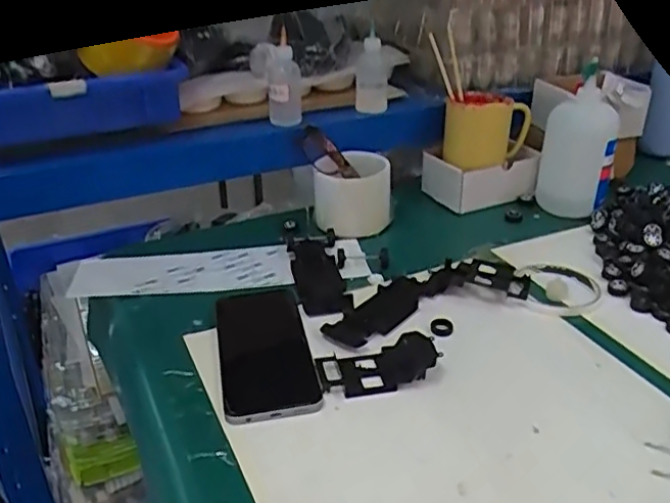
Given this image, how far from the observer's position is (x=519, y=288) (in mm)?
601

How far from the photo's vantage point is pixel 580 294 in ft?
1.98

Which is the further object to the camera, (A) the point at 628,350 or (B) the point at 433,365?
(A) the point at 628,350

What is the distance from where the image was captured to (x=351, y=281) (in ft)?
2.06

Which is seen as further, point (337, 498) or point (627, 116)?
point (627, 116)

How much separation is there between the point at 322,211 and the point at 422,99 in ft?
0.84

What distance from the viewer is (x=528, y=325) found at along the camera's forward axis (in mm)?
561

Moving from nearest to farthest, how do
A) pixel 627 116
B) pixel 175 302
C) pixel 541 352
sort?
pixel 541 352 → pixel 175 302 → pixel 627 116

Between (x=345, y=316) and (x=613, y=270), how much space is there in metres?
0.28

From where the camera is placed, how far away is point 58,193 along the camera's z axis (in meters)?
0.66

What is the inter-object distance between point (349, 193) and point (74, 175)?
294 mm

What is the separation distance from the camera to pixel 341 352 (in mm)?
531

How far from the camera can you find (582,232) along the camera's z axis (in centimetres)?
72.3

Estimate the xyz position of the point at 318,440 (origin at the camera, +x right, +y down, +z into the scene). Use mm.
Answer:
(-12, 131, 441)

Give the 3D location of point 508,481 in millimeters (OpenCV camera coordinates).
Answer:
(115, 152, 419)

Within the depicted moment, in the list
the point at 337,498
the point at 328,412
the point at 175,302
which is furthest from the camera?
the point at 175,302

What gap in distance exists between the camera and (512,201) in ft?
2.57

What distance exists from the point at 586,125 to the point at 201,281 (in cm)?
46.0

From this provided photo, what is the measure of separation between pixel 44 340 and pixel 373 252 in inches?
25.03

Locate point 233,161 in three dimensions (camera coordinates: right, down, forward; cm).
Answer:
(-12.3, -10.9, 76.7)

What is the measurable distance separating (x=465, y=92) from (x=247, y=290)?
0.40m

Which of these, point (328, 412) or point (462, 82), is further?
point (462, 82)

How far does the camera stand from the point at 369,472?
0.42 meters
